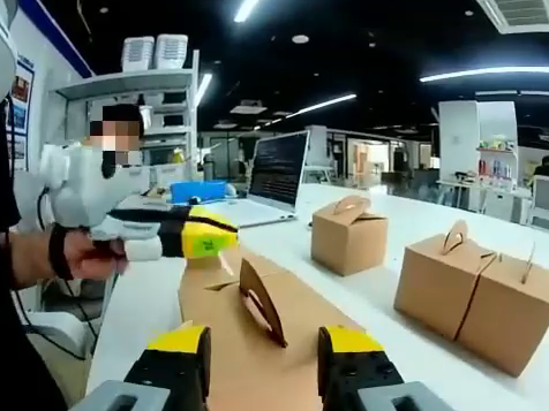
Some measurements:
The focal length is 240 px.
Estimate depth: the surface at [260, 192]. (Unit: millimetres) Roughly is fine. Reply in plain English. Maybe 912 mm.
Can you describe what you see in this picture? Several brown boxes with carry handles stand on a white table beside an open laptop, with a yellow-tipped gripper in front and a person and another robotic arm at the left, in a large office-like room.
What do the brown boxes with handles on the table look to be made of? They look to be made of cardboard.
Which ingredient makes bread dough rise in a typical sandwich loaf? Yeast.
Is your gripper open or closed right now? It's open.
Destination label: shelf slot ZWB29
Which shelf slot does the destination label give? The label gives shelf slot ZWB29.
